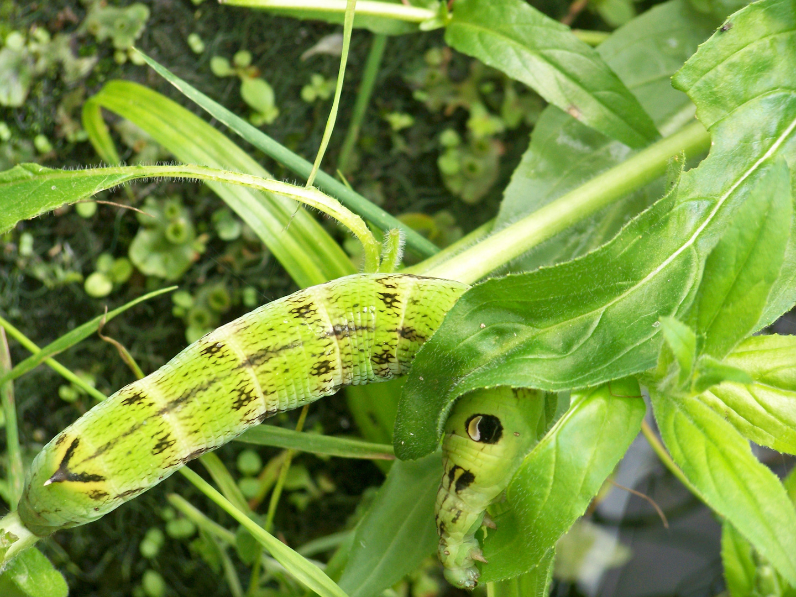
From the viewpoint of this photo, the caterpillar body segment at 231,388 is 9 centimeters away.
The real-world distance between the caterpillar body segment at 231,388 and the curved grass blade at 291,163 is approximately 3 centimeters.
